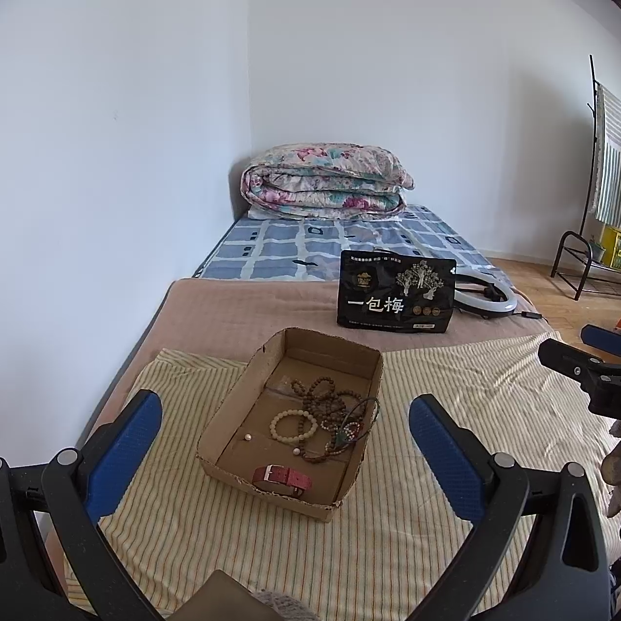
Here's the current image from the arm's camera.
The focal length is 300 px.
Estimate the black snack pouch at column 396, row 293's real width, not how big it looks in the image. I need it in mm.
around 149 millimetres

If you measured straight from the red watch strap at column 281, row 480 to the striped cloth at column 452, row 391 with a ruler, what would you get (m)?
around 0.323 metres

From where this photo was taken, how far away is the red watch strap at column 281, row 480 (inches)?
around 10.7 inches

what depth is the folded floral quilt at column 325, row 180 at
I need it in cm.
around 118.4 centimetres

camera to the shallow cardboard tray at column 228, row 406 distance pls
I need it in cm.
around 36.5 centimetres

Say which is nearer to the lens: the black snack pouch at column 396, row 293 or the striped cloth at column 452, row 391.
the striped cloth

